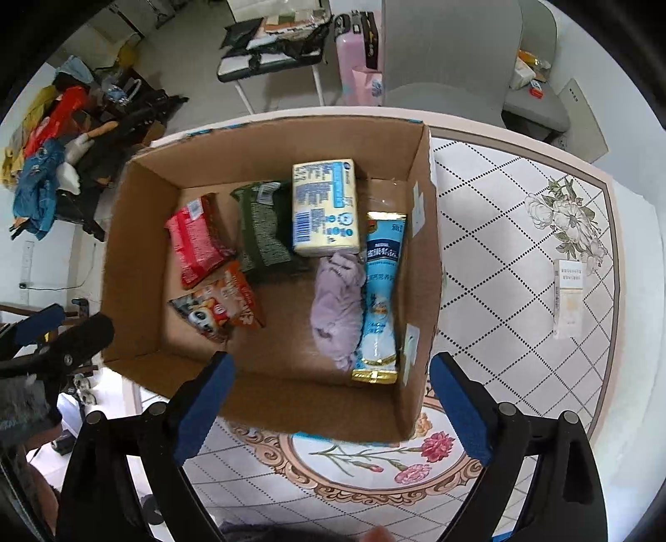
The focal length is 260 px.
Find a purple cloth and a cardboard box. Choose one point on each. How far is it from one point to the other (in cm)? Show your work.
Purple cloth: at (336, 317), depth ≈ 22.0 cm
Cardboard box: at (287, 388), depth ≈ 24.1 cm
Difference in the image plane ≈ 9.1 cm
Depth difference = 24.1 − 22.0 = 2.1 cm
Total distance = √(difference in the image plane² + depth difference²) = √(9.1² + 2.1²) = 9.3 cm
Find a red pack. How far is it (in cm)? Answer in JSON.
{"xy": [200, 249], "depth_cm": 26.2}
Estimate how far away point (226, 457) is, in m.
0.28
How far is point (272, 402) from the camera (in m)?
0.20
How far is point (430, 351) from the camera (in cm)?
15.5
